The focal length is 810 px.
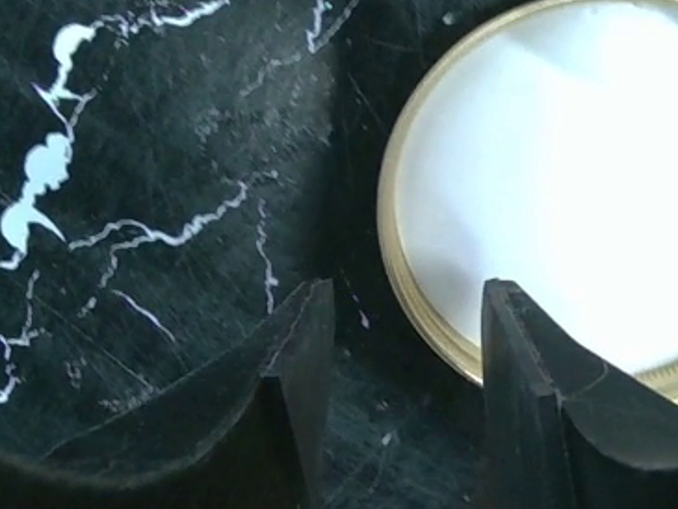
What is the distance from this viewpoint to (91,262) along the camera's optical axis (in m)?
0.179

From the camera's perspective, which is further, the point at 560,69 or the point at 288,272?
the point at 288,272

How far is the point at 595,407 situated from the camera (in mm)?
84

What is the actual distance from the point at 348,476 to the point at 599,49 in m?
0.112

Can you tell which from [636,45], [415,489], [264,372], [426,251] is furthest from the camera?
[415,489]

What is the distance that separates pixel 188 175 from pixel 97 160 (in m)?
0.019

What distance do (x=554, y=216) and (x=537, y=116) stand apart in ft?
0.069

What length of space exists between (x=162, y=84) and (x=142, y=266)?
4.1 centimetres

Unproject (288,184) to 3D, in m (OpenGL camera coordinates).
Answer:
(-0.010, 0.014, -0.165)

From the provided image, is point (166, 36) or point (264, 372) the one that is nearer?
point (264, 372)

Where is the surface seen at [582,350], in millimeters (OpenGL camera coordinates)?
(32, -13, -105)

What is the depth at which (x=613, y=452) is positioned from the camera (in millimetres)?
68

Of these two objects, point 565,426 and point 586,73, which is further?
point 586,73

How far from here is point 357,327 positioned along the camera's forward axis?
0.578 feet

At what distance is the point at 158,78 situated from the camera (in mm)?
160

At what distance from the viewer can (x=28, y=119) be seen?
168mm

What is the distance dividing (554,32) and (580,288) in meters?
0.053

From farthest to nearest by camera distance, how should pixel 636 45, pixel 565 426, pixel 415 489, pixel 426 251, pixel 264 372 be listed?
pixel 415 489, pixel 426 251, pixel 636 45, pixel 264 372, pixel 565 426

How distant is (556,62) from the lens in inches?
5.66

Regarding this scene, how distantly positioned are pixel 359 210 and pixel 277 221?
17 mm

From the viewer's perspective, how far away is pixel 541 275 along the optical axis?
163 mm

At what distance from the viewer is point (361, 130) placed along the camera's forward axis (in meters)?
0.158

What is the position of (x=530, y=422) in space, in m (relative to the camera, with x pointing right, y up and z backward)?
(0.021, -0.019, -0.089)
